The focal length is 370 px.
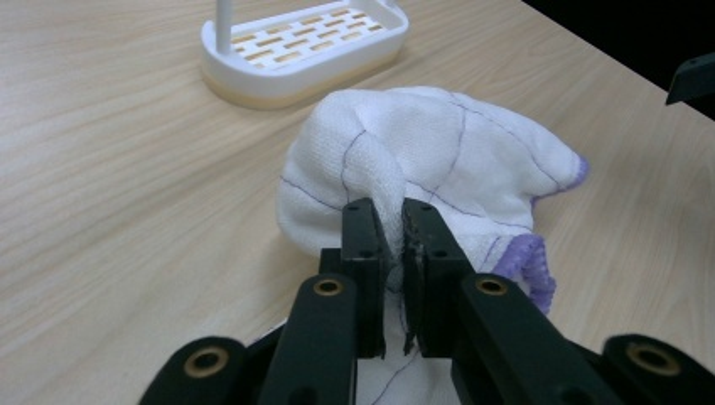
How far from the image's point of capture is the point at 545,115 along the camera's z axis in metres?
0.308

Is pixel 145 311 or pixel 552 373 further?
pixel 145 311

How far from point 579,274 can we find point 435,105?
0.477 ft

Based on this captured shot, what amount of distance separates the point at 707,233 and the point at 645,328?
0.436 ft

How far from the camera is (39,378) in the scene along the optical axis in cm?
11.6

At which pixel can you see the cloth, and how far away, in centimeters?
(439, 161), 13.8 centimeters

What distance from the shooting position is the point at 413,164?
0.435 ft

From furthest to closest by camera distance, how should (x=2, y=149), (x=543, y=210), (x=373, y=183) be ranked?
1. (x=543, y=210)
2. (x=2, y=149)
3. (x=373, y=183)

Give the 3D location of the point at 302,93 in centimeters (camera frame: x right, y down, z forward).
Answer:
(-3.4, -6.7, 22.5)

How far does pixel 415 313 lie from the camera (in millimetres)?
84

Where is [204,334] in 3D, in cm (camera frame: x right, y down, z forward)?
(-5.7, 5.0, 13.7)

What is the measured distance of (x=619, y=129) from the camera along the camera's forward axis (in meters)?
0.330

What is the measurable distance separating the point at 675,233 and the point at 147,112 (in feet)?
1.156

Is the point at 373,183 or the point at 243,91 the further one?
the point at 243,91

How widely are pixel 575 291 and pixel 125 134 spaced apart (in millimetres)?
251

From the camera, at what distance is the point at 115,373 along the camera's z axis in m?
0.122

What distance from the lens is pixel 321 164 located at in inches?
4.52

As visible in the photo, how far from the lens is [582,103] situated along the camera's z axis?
0.339 m
